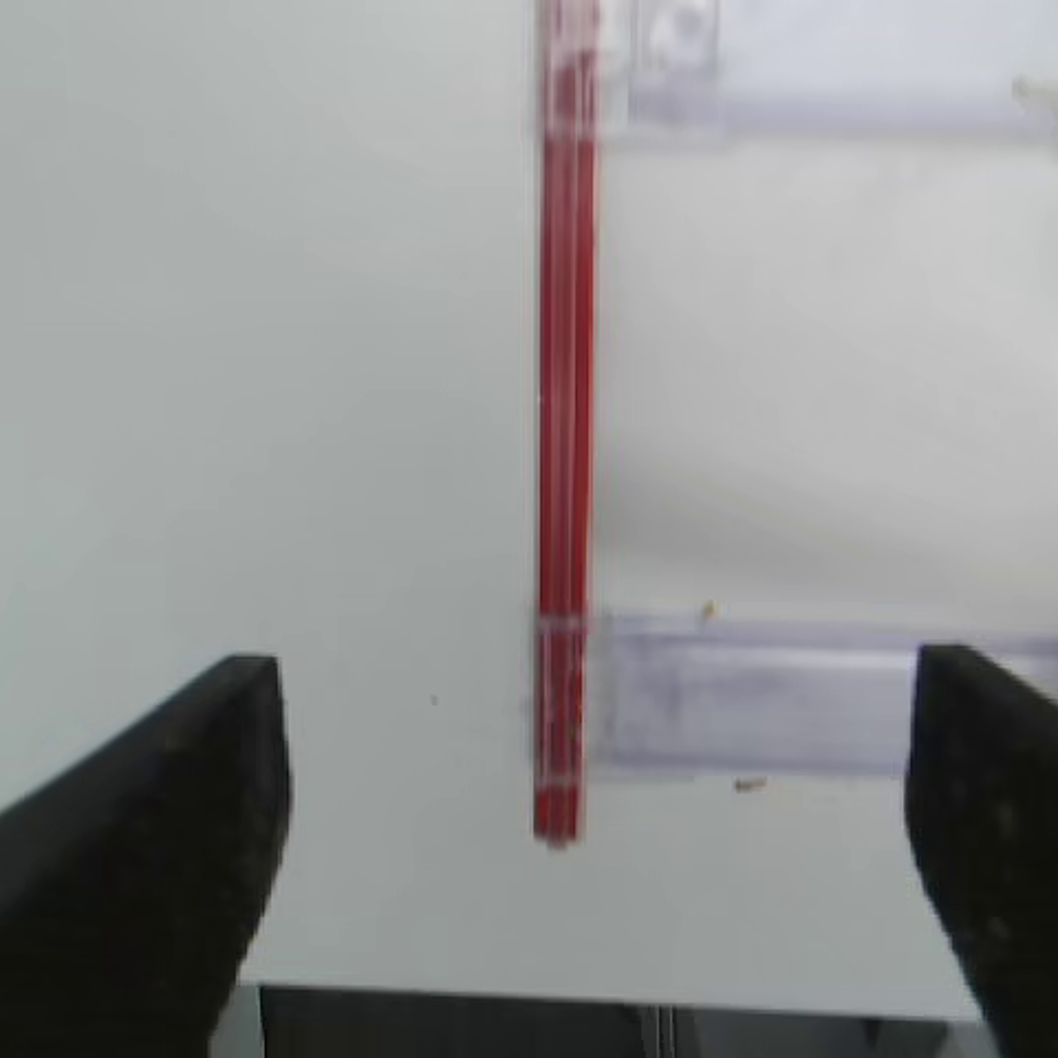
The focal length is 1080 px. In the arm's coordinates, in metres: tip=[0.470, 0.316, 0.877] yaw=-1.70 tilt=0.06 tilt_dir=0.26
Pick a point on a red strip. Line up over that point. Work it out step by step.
Red strip: pixel (571, 153)
Spot straight below the gripper: (603, 444)
Offset right in the picture ≈ -0.007 m
Offset up in the picture ≈ 0.060 m
Picture right, in the arm's axes = (cos(yaw), sin(yaw)) = (cos(-1.70), sin(-1.70)) = (-0.129, -0.992)
Picture up, in the arm's axes = (-sin(yaw), cos(yaw)) = (0.992, -0.129)
Move = offset right × picture right + offset up × picture up = -0.007 × (-0.129, -0.992) + 0.060 × (0.992, -0.129) = (0.060, -0.001) m
Target = tip + move = (0.470, 0.316) + (0.060, -0.001) = (0.530, 0.315) m
Distance to move = √(0.060² + (-0.001)²) = 0.060 m
Lined up before the move (within 0.02 m)? 0.060 ≥ 0.02, so no
